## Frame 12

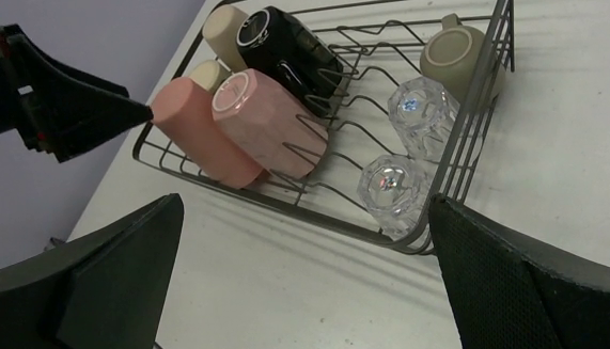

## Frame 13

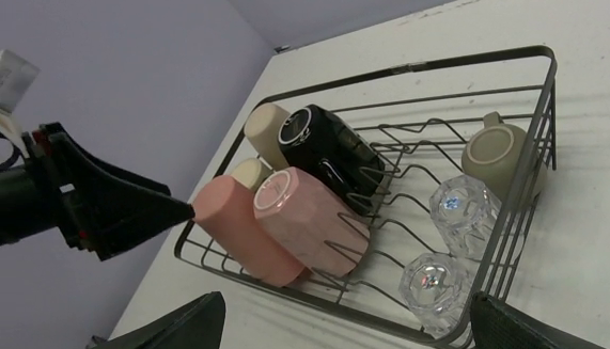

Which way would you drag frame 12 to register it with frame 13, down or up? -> down
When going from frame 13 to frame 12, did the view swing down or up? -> down
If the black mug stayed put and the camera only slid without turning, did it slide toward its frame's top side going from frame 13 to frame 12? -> no
